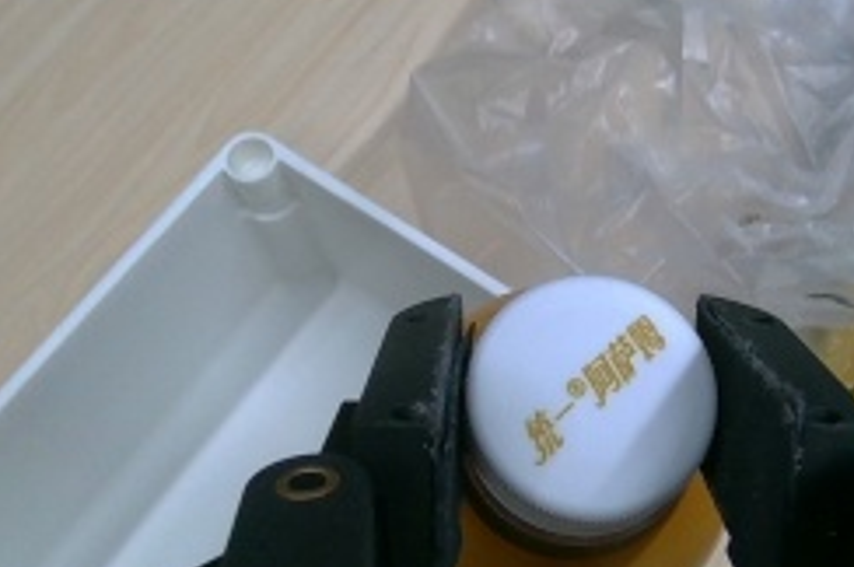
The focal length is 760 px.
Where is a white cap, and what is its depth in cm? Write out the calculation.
Position in the image: (589, 365)
Edges: (591, 278), (591, 540)
Size in the image = 540 - 278 = 262 px
Physical size: about 3.2 cm
Depth = focal length * physical size / size in the image = 760 * 3.2 / 262 = 9.3 cm
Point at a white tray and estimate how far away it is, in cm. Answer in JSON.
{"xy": [187, 383], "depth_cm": 29.9}
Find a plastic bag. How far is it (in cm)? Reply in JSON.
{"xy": [743, 96], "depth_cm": 26.7}
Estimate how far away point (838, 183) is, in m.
0.26
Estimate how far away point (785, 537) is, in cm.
7.6
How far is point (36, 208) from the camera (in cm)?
33.4
